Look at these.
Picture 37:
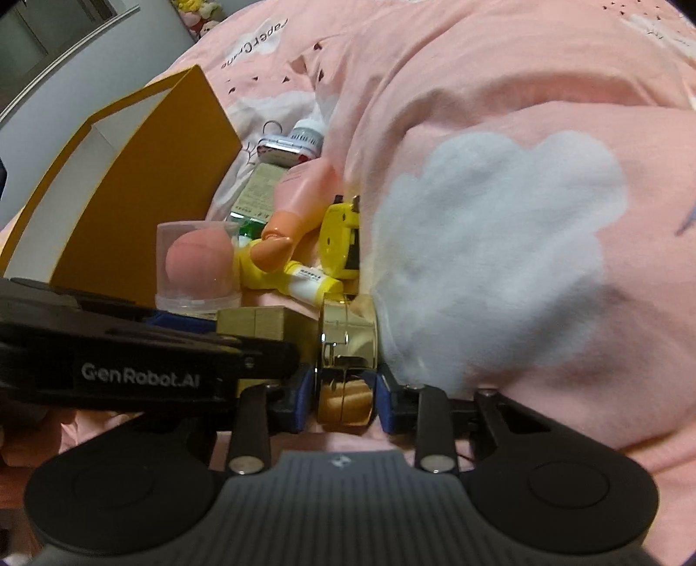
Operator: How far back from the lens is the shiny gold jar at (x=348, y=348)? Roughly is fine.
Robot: 13 centimeters
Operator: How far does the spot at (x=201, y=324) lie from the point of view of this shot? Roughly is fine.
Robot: 17 centimeters
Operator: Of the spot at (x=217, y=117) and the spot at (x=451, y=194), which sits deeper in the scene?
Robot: The spot at (x=217, y=117)
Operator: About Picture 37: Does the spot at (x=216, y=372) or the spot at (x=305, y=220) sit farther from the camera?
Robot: The spot at (x=305, y=220)
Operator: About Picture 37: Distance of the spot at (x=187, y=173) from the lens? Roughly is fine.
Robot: 25 centimeters
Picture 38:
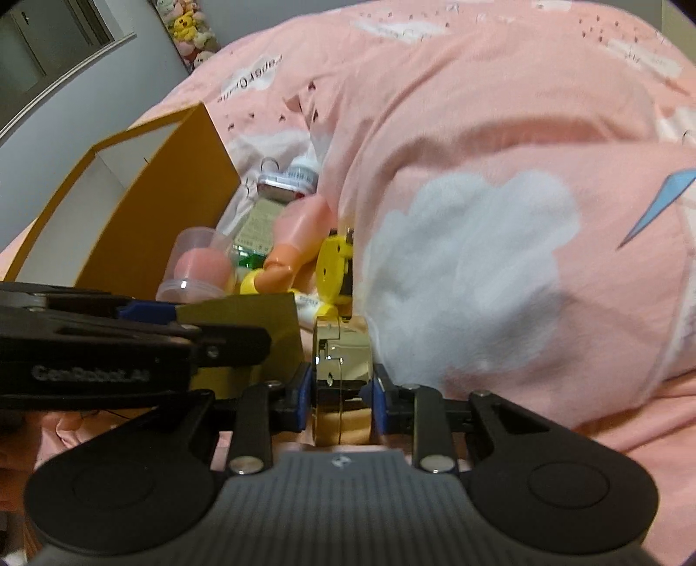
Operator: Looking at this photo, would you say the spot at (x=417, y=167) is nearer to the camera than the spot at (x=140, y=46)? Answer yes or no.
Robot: Yes
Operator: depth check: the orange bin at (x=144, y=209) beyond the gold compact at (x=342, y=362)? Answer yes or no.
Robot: Yes
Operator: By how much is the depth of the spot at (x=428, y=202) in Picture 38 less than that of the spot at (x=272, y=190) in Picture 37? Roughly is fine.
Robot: 12 centimeters
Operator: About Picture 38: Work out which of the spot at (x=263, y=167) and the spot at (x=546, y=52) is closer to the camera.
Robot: The spot at (x=546, y=52)
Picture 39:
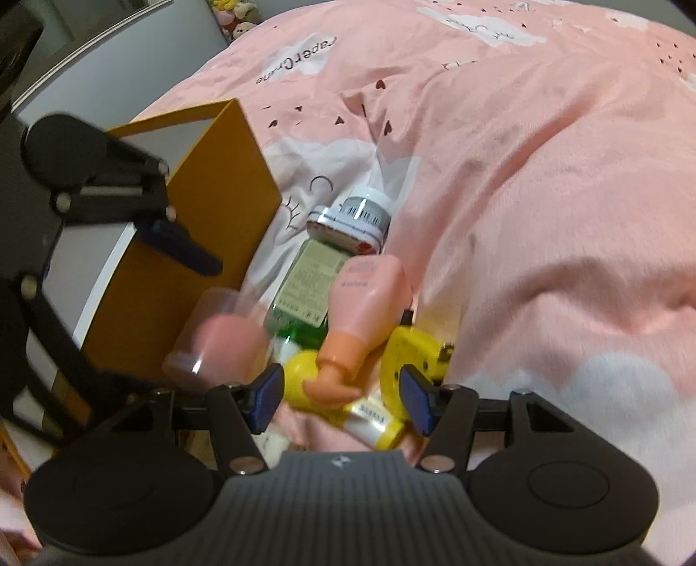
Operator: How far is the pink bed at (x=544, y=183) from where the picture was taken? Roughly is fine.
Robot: 13 centimeters
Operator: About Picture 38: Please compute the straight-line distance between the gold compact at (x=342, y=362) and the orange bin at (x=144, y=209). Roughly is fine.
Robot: 20 centimeters
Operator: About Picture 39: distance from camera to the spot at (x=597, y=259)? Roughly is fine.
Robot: 9 centimeters
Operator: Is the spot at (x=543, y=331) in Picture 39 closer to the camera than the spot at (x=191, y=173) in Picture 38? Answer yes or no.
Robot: Yes
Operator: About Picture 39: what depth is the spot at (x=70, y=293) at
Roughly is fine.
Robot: 27 centimeters
